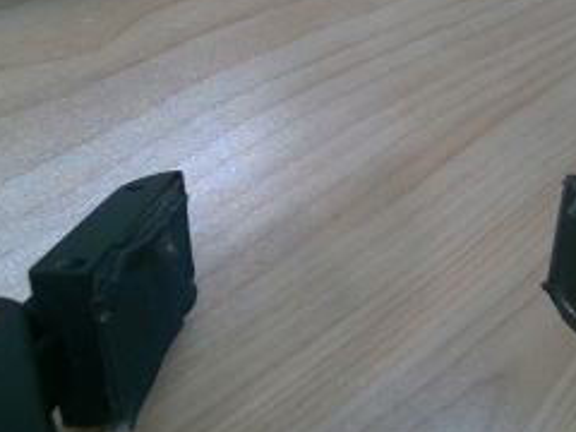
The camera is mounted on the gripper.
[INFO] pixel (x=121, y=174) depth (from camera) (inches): 5
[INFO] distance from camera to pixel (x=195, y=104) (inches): 5
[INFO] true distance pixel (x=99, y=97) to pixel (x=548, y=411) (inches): 5
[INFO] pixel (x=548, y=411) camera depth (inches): 5
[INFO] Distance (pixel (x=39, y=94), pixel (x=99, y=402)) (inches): 3
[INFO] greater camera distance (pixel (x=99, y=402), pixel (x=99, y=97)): pixel (x=99, y=97)
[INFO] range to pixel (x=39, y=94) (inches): 5
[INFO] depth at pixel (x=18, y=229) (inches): 4
